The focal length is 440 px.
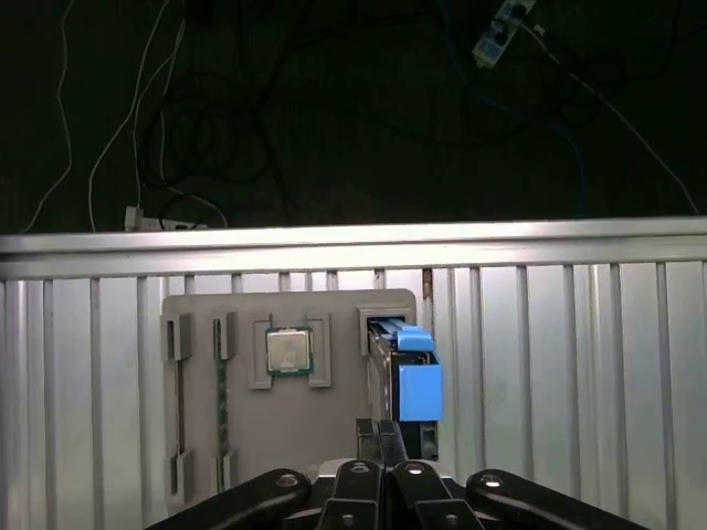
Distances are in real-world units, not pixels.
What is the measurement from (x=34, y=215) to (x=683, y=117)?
1.854m

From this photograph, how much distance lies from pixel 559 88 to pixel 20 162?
5.058 feet

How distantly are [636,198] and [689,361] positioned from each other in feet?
3.390

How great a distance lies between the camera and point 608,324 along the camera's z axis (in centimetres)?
36.7

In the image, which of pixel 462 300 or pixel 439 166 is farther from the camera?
pixel 439 166

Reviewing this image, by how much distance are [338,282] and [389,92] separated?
99.5 centimetres

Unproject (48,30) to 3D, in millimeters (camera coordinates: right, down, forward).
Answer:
(-881, -694, 1247)

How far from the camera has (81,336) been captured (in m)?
0.363

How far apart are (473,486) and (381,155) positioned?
117.0 centimetres

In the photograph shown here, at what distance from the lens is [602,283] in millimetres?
368

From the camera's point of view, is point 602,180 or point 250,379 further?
point 602,180

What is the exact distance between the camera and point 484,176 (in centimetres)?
121.4

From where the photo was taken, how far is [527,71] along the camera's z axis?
3.989 ft

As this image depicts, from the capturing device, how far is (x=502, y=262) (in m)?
0.368

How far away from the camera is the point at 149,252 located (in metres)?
0.366

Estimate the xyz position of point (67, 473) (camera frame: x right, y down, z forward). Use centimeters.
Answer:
(-23.9, 16.9, 36.1)

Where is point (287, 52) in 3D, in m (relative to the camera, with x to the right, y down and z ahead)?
(-0.184, -0.611, 1.214)

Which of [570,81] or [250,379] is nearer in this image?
[250,379]

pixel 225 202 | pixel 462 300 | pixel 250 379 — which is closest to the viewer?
pixel 250 379

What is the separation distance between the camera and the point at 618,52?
47.95 inches

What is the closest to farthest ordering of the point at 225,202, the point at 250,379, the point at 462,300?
the point at 250,379 → the point at 462,300 → the point at 225,202

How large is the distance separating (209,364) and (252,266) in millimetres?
87

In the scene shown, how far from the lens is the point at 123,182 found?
1216 mm
